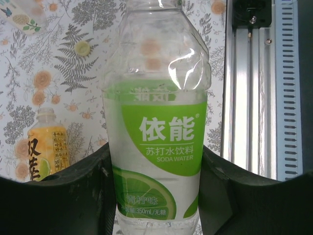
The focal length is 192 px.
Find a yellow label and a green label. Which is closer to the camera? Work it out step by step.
Yellow label: pixel (46, 151), depth: about 31.1 cm
Green label: pixel (168, 134), depth: about 8.9 cm
Comparison: 8.9 < 31.1
Closer: green label
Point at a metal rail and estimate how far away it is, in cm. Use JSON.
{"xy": [259, 88], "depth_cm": 34.8}
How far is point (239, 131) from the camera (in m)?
0.339
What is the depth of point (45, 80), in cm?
40.3
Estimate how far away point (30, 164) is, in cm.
31.2
